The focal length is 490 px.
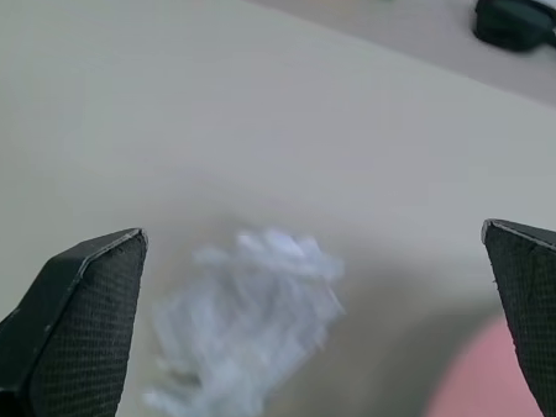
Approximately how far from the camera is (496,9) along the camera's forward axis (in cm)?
40.0

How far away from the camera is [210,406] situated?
16.0 cm

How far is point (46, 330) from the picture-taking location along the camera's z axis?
0.200 ft

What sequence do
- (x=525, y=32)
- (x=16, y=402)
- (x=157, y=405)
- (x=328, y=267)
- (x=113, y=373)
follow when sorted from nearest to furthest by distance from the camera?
(x=16, y=402) < (x=113, y=373) < (x=157, y=405) < (x=328, y=267) < (x=525, y=32)

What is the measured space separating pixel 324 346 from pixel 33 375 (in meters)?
0.134

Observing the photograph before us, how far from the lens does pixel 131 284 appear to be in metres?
0.092

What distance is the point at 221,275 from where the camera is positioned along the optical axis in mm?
169

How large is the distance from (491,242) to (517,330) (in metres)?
0.018

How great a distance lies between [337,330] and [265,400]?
3.8 cm

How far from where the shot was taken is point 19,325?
0.204 feet

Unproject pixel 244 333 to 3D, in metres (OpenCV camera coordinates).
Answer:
(-0.011, 0.043, 0.165)

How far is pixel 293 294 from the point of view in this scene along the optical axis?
169 millimetres

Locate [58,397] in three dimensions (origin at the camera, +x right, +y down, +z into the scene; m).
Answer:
(-0.028, 0.024, 0.061)

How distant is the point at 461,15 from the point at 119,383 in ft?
1.454

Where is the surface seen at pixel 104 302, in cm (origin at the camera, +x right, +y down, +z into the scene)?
(-2.8, 1.5, 7.7)

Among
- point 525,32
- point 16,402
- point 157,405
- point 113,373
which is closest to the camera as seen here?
point 16,402

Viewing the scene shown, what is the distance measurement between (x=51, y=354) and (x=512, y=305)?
7.8cm

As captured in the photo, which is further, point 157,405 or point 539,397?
point 157,405

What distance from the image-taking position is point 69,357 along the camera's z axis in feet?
0.212

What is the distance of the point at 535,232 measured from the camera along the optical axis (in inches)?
3.47

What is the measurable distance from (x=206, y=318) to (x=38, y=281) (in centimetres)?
9.8

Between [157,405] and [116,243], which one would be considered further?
[157,405]

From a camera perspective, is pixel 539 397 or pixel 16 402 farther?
pixel 539 397
